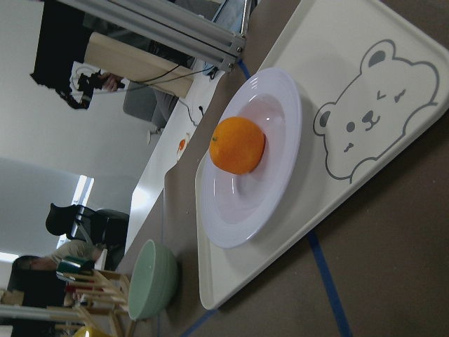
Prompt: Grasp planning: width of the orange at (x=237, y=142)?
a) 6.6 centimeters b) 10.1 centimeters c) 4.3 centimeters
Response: a

